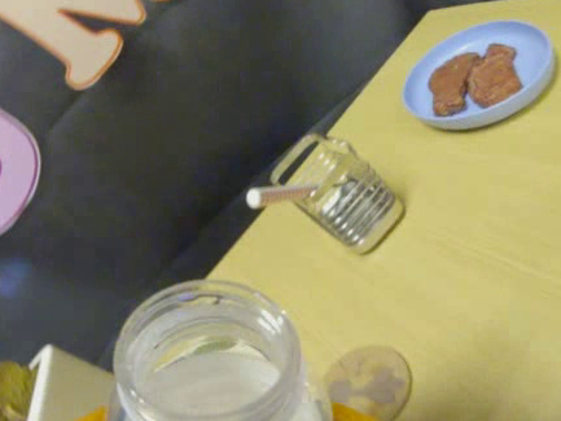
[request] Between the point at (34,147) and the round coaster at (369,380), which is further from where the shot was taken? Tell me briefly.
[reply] The farther one is the point at (34,147).
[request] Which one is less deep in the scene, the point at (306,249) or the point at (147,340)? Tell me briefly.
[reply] Going with the point at (147,340).
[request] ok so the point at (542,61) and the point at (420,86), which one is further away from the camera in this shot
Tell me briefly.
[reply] The point at (420,86) sits farther back.
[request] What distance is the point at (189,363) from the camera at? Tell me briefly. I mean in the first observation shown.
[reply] The depth is 10.1 centimetres.
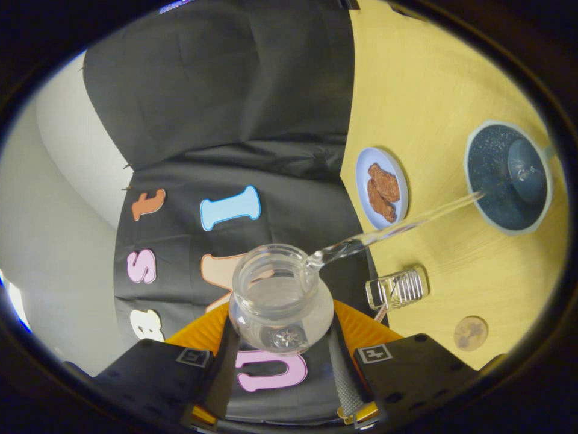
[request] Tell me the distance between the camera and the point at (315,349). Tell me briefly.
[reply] I'd say 50.1 centimetres.
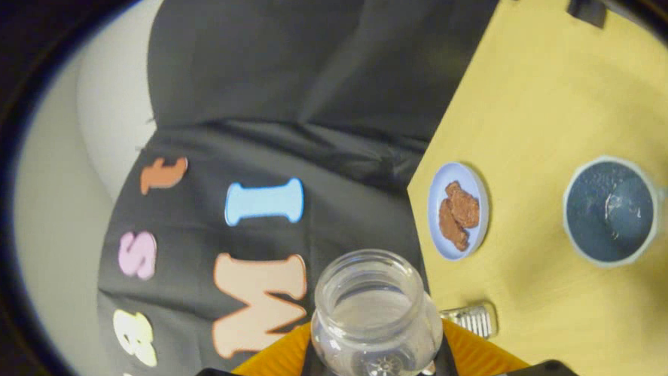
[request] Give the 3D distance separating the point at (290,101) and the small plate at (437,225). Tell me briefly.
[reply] Straight line: 84.8 centimetres.
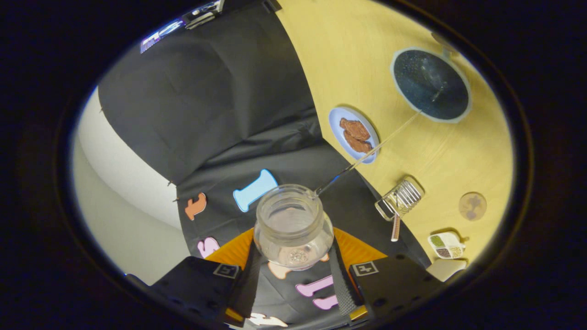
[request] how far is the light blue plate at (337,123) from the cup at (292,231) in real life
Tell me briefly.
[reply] Best guess: 44.4 centimetres.
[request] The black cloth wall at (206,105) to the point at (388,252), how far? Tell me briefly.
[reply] About 132.1 centimetres apart.
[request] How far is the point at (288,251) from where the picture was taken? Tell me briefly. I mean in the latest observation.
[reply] Looks like 9.8 centimetres.
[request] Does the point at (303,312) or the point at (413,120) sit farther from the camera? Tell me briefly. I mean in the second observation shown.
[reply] The point at (413,120), I'd say.
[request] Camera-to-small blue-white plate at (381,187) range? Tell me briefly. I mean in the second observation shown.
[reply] 38.2 centimetres, roughly.
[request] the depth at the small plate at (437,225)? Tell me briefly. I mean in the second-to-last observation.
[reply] 48.4 centimetres.
